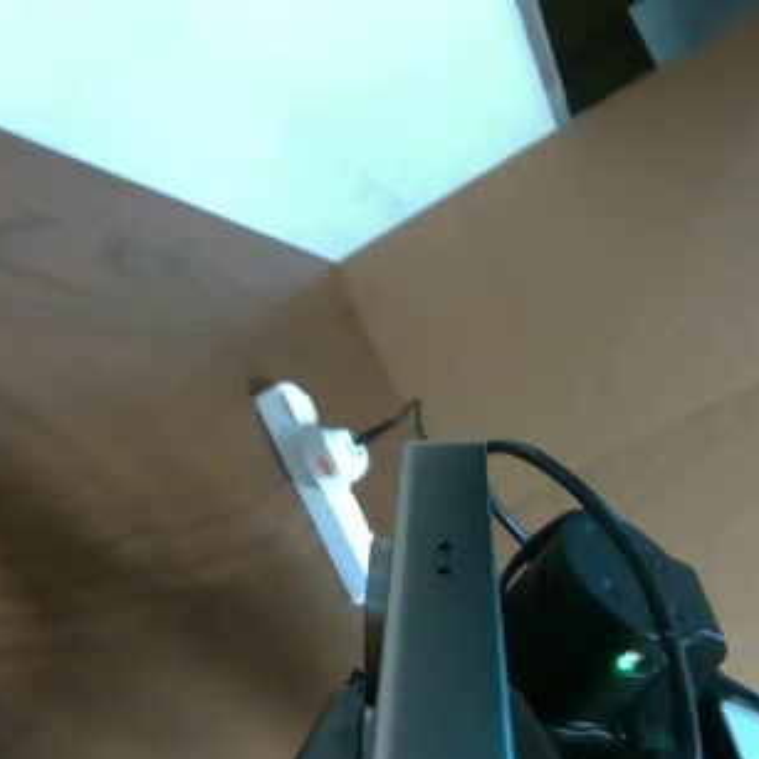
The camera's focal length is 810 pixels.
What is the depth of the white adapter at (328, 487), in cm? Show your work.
Physical size: about 6.4 cm
Opposite edges: (302, 501), (366, 469)
Size in the image = sqrt((366 - 302)^2 + (501 - 469)^2) = 72 px
Distance from the camera = focal length * physical size / size in the image = 810 * 6.4 / 72 = 72.0 cm
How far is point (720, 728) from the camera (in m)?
0.336
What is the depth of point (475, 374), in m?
1.104
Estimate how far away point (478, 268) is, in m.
1.103
